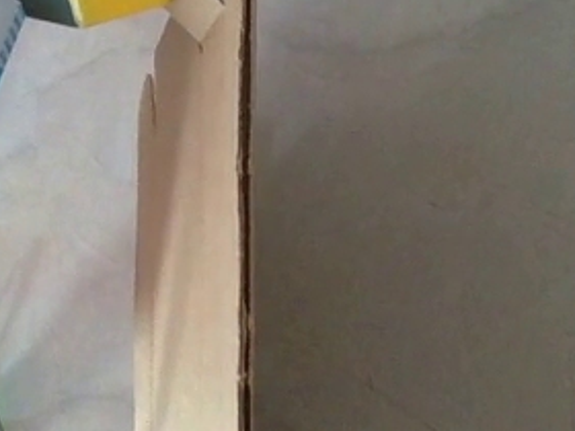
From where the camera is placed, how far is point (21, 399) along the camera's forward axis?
0.572 meters

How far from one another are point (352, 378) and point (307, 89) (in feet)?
0.491

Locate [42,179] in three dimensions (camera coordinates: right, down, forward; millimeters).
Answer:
(-193, -28, 626)

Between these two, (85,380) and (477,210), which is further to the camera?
(85,380)

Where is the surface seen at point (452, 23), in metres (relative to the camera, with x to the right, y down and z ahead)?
(0.070, -0.081, 0.353)

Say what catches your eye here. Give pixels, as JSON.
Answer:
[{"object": "box", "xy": [204, 271]}]

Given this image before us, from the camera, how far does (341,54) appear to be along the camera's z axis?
0.400 m

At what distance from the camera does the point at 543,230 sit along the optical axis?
0.981ft

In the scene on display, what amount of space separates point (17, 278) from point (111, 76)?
0.584 feet

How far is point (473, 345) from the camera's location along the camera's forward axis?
30.9cm

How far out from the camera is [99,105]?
1.901 feet

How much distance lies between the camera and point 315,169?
0.395m

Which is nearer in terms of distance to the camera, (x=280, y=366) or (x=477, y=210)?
(x=477, y=210)

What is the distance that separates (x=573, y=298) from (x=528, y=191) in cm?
4.5

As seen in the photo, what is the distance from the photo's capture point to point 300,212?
396 millimetres

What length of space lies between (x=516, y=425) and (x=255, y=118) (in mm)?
222

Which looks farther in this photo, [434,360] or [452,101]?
[452,101]

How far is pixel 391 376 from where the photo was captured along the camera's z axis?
0.333 metres
